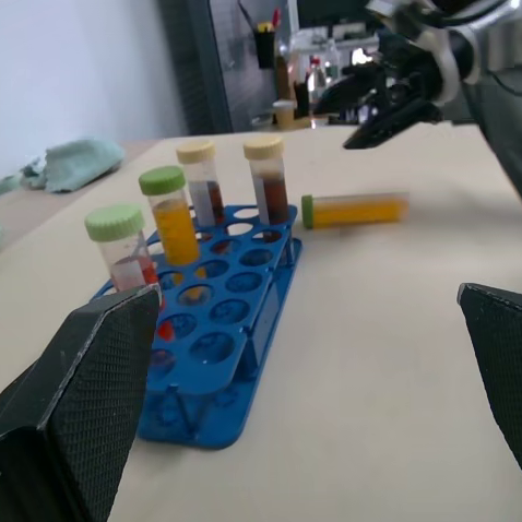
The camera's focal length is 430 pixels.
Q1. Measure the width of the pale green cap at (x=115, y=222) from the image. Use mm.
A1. ~33mm.

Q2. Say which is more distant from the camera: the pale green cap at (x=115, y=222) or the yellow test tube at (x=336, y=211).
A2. The yellow test tube.

